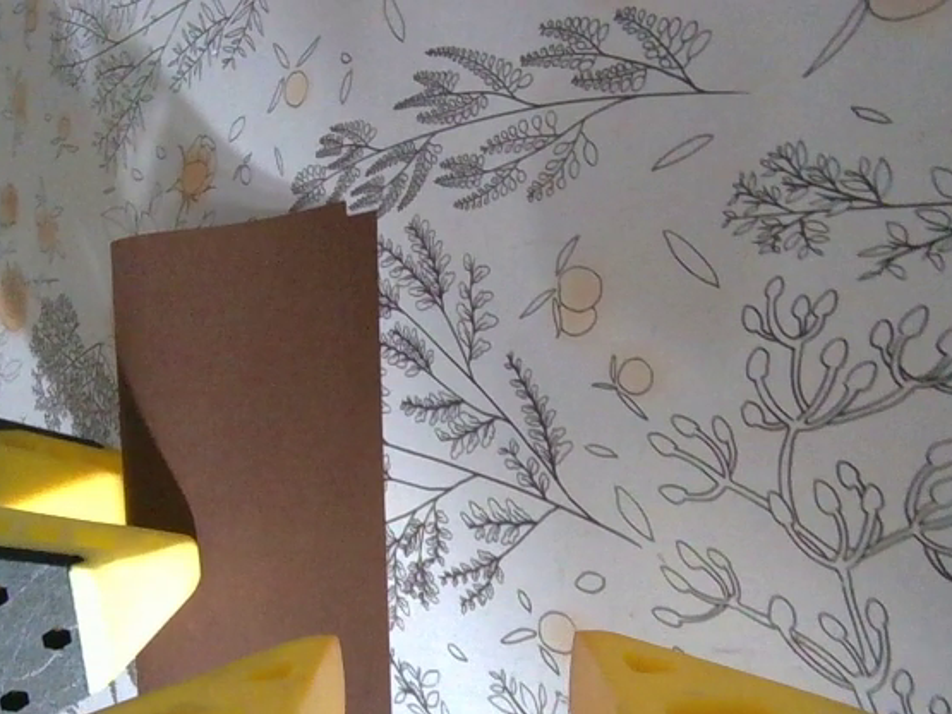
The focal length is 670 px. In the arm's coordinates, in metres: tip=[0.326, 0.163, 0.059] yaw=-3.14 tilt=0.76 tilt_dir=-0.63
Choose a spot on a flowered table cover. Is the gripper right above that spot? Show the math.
Flowered table cover: pixel (686, 230)
Where the gripper would land: (602, 587)
Offset right in the picture ≈ 0.017 m
Offset up in the picture ≈ 0.066 m
Picture right, in the arm's axes = (cos(yaw), sin(yaw)) = (cos(-3.14), sin(-3.14)) = (-1.000, -0.002)
Picture up, in the arm's axes = (-sin(yaw), cos(yaw)) = (0.002, -1.000)
Move = offset right × picture right + offset up × picture up = 0.017 × (-1.000, -0.002) + 0.066 × (0.002, -1.000) = (-0.017, -0.066) m
Goal = tip + move = (0.326, 0.163) + (-0.017, -0.066) = (0.309, 0.097) m
Distance to move = √((-0.017)² + (-0.066)²) = 0.068 m
Lined up (within 0.02 m)? 0.068 ≥ 0.02, so no
